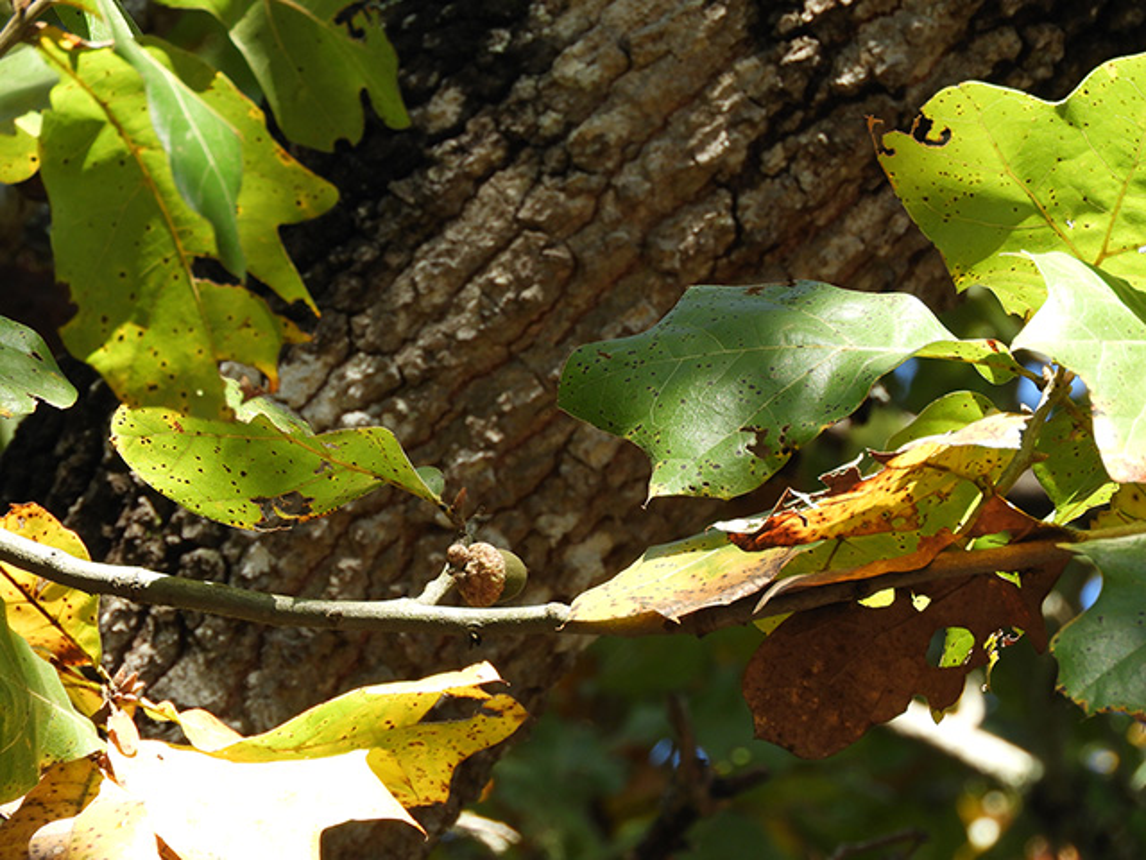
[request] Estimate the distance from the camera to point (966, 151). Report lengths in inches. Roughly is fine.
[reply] Its depth is about 14 inches.
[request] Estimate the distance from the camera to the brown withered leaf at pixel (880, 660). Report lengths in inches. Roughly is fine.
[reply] Its depth is about 13 inches.
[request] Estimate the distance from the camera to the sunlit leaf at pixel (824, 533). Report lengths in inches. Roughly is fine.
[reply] Its depth is about 12 inches.
